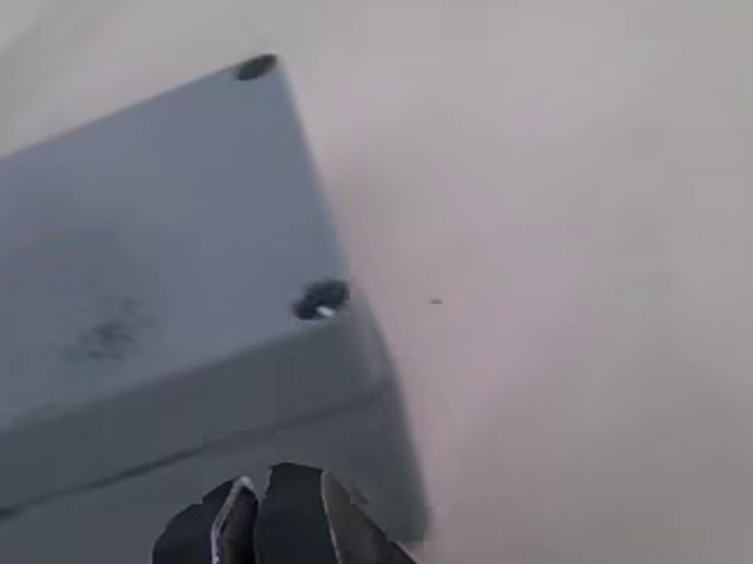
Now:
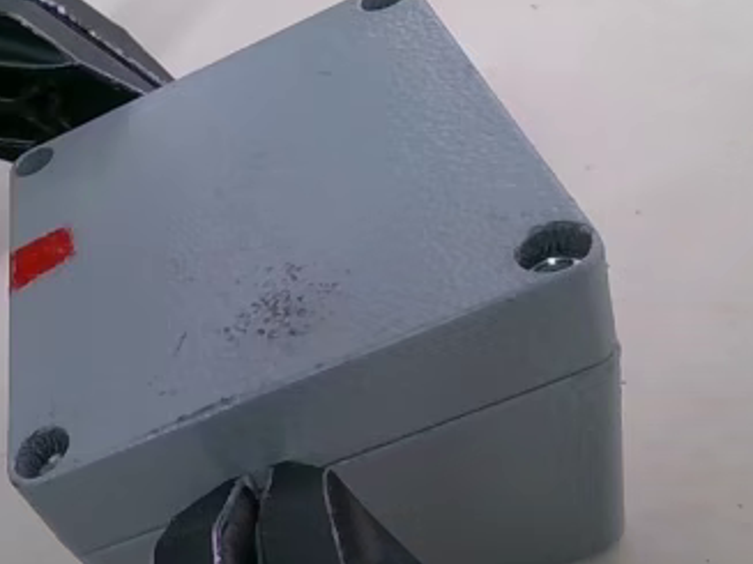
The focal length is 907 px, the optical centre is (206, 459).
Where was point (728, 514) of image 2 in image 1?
[521, 482]
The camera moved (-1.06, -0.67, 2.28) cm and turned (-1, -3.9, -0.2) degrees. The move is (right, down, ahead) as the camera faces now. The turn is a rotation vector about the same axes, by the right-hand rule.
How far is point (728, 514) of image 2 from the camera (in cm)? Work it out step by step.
Match in image 1: (521, 482)
Lens distortion: small
Corrected for the turn = (521, 482) rotated by (1, 3.9, 0.2) degrees = (592, 468)
Shift in x = 592 - 728 = -136 px
Pixels from centre = 592 - 206 = 386 px
Depth = (focal length × move right - pixels from centre × move ahead) / shift = (907 × (-1.06) - 386 × 2.28) / (-136) = (-961.42 - 880.08) / (-136) = -1841.5 / (-136) = 13.5 cm
